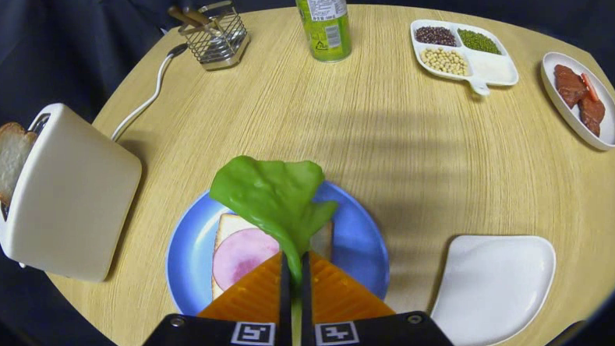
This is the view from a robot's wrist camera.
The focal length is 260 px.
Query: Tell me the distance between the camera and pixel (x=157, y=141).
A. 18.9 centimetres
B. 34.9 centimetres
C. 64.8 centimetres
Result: B. 34.9 centimetres
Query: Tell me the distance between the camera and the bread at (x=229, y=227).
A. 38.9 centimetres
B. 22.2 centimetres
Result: B. 22.2 centimetres
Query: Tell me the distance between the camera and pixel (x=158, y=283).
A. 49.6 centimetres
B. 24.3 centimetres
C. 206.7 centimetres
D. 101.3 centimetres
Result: B. 24.3 centimetres
